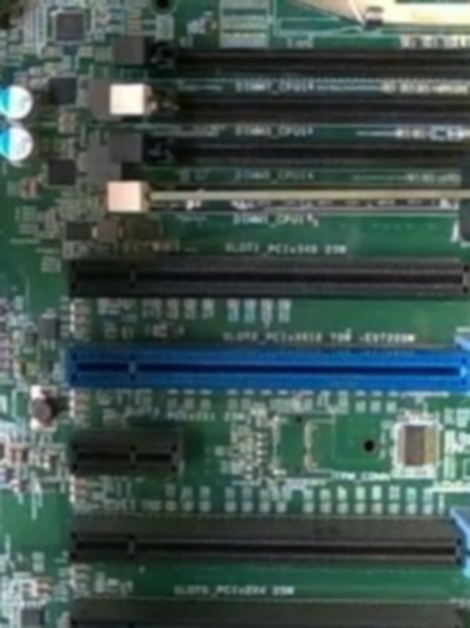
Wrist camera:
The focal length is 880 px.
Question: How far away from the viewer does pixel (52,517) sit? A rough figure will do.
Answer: Looks like 8 inches.

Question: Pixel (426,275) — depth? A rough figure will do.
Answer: Its depth is about 8 inches.

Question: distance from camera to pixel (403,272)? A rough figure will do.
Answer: 8 inches.

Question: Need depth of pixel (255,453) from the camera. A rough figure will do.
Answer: 8 inches from the camera.

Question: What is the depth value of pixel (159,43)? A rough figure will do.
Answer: 7 inches or so.

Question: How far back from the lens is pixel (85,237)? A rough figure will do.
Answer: 8 inches.

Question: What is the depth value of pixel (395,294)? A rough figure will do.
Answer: Roughly 8 inches from the viewpoint.

